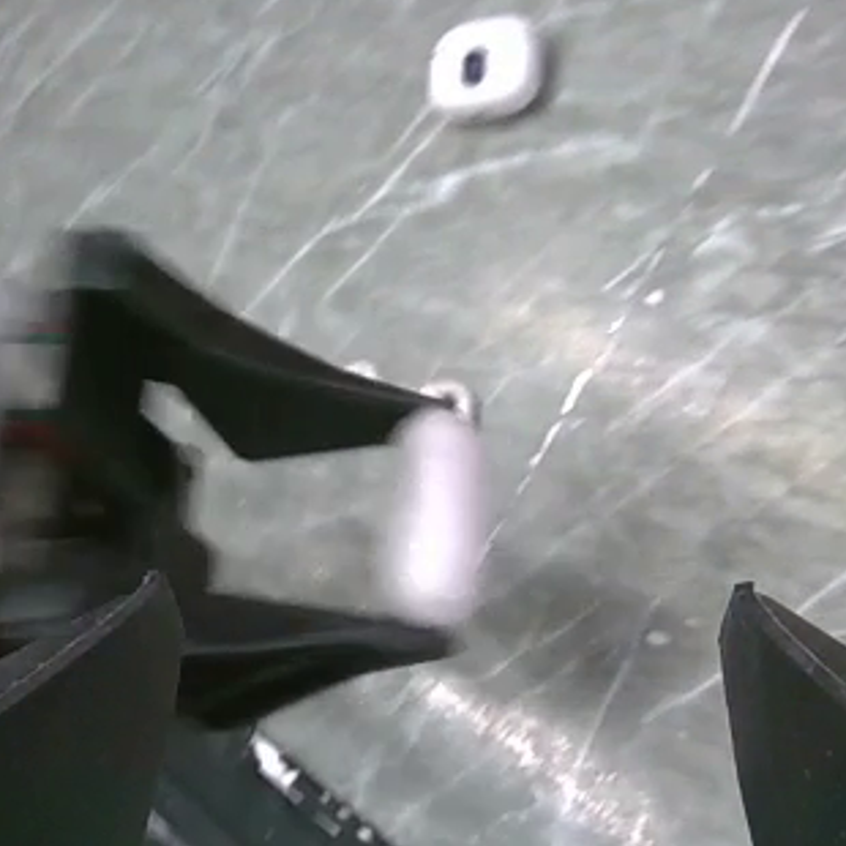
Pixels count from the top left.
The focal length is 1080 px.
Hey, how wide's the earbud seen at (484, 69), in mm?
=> Approx. 55 millimetres
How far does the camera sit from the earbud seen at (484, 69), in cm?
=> Approx. 48.7 centimetres
